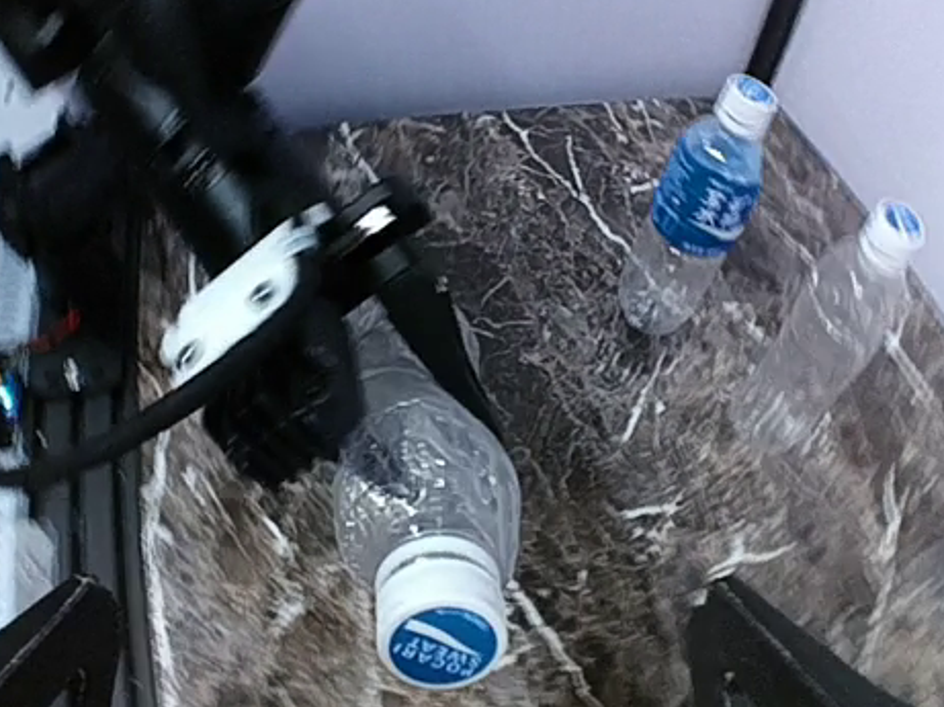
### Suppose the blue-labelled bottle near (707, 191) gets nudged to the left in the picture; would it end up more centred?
yes

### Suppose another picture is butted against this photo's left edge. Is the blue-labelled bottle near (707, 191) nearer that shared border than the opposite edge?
no

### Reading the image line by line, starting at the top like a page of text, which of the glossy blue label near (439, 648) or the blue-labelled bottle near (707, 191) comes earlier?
the blue-labelled bottle

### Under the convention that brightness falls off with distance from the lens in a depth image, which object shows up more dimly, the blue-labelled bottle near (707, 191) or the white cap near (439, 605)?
the blue-labelled bottle

